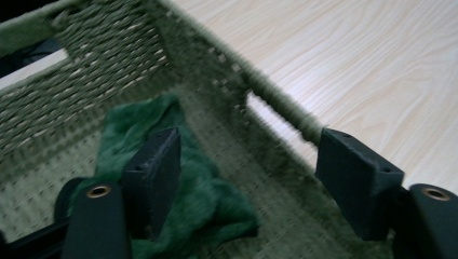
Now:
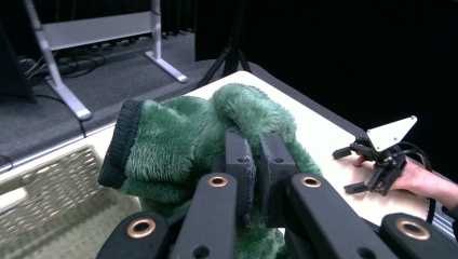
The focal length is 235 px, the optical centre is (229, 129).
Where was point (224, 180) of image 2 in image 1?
moved
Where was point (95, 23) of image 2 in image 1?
out of view
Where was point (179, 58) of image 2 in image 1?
out of view
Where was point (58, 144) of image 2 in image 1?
hidden
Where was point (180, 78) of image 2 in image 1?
out of view
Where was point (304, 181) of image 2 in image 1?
on the gripper
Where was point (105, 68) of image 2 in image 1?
out of view
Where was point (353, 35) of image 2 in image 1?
out of view
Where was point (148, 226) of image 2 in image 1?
on the gripper
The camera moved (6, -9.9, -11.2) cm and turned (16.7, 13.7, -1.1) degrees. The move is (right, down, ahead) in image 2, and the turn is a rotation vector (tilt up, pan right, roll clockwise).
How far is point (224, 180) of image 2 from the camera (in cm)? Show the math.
Match in image 1: it moved, so can't triangulate
Depth by eye ≈ 7.3 cm
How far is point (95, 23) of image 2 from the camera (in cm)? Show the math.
Match in image 1: out of view, so can't triangulate
Depth by eye ≈ 146.8 cm
